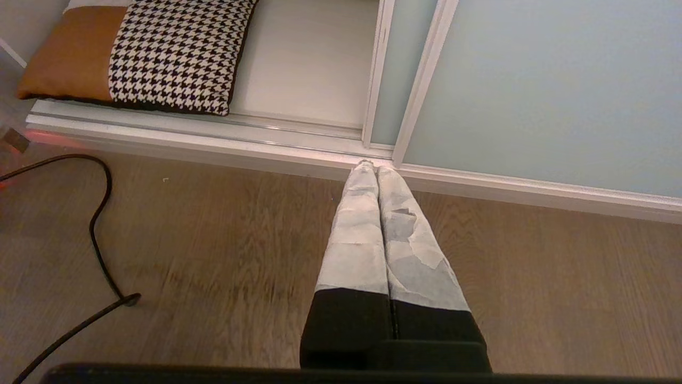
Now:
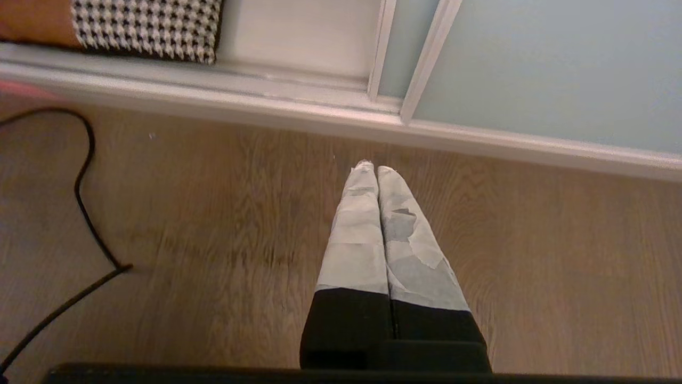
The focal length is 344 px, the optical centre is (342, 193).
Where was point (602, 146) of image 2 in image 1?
[574, 187]
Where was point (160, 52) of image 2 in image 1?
[180, 105]
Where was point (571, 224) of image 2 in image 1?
[554, 260]
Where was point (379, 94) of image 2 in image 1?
[372, 141]
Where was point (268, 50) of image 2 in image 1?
[274, 105]
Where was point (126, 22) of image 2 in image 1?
[153, 80]
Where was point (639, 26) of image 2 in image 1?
[580, 81]
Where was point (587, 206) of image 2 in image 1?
[568, 242]
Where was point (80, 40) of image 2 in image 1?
[112, 95]
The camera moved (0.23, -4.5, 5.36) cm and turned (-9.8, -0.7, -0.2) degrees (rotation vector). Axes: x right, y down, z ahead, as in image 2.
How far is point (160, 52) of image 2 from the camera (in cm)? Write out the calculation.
In image 1: (180, 105)
Lens distortion: small
Without the rotation = (180, 105) rotated by (9.8, 0.7, 0.2) degrees = (176, 39)
Parallax in x = 176 − 160 = 16 px
Pixels from centre = 176 − 342 = -166 px
Depth = (focal length × move right − pixels from centre × move ahead) ÷ parallax = (344 × 0.23 − (-166) × 5.36) ÷ 16 = (79.12 − (-889.76)) ÷ 16 = 968.88 ÷ 16 = 60.6 cm
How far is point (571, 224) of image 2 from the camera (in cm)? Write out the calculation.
In image 1: (554, 260)
Lens distortion: small
Without the rotation = (554, 260) rotated by (9.8, 0.7, 0.2) degrees = (556, 201)
Parallax in y = 201 − 224 = -23 px
Pixels from centre = 201 − 193 = 8 px
Depth = (focal length × move down − pixels from centre × move ahead) ÷ parallax = (344 × (-4.5) − 8 × 5.36) ÷ (-23) = (-1548 − 42.88) ÷ (-23) = -1590.88 ÷ (-23) = 69.2 cm
